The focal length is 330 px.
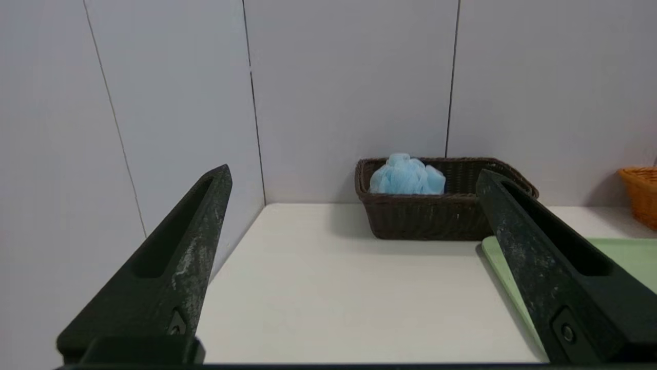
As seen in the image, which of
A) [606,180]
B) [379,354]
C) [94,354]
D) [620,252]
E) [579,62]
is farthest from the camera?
[606,180]

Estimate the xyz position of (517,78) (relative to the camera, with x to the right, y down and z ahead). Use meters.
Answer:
(0.356, -0.205, 0.617)

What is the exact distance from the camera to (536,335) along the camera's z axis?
0.37 meters

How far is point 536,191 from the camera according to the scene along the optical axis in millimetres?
523

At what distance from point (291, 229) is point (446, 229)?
0.940ft

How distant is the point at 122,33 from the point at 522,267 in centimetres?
38.3

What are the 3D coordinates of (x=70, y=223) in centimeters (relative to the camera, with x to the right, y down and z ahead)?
(-20.8, 2.9, 26.5)

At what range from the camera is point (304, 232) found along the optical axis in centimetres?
63.6

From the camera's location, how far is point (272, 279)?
19.77 inches

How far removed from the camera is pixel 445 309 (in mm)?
426

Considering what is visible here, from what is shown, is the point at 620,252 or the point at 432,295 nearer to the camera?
the point at 432,295

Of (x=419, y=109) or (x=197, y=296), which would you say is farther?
(x=419, y=109)

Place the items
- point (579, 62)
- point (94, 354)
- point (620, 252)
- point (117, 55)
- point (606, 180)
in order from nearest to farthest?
point (94, 354)
point (117, 55)
point (620, 252)
point (579, 62)
point (606, 180)

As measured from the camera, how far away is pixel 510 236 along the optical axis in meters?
0.10

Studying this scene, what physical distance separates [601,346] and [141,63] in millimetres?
411

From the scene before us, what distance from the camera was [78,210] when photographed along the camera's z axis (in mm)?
272

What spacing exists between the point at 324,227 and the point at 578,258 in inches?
22.66

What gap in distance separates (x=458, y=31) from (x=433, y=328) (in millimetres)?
510

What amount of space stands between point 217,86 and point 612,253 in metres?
0.68

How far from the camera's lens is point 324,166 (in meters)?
0.73

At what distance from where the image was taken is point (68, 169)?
26.2cm

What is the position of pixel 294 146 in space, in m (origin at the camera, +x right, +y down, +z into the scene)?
(-0.073, -0.090, 0.722)

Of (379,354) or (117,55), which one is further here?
(379,354)
